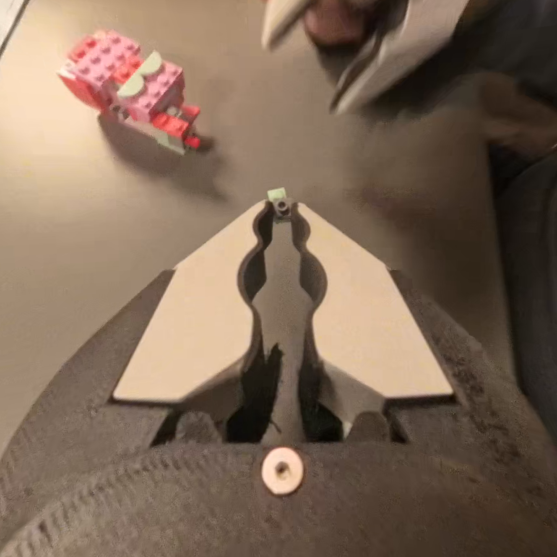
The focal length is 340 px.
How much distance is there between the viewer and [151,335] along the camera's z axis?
0.259 ft

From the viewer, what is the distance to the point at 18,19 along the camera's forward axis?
19.7cm

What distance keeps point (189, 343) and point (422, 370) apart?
5.0 centimetres

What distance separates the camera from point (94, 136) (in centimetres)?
18.6

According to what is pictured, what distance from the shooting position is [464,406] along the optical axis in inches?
2.56

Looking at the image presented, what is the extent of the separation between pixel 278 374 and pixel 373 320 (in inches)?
3.90

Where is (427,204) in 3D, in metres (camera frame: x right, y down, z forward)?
(0.094, -0.048, 0.206)

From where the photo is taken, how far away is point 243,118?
20.2 cm

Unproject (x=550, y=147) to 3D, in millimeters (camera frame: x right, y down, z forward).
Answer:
(338, -163, 392)

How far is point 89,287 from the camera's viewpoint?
16.8 cm

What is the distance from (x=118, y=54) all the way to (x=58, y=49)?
0.077 metres

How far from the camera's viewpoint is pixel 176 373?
2.80 inches

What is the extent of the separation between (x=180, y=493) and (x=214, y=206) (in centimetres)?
15.3

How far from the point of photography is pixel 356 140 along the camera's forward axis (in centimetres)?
21.0
